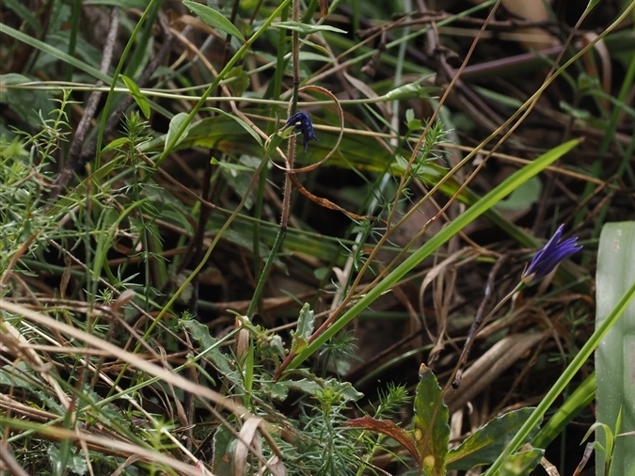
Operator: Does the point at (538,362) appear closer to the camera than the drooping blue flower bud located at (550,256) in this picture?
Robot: no
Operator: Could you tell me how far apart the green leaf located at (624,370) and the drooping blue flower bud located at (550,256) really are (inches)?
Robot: roughly 1.5 inches
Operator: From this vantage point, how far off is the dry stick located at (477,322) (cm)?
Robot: roughly 36.1 centimeters
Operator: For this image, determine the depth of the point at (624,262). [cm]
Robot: roughly 38.0 centimeters
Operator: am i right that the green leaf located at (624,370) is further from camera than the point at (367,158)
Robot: no
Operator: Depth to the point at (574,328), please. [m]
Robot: roughly 0.408 meters
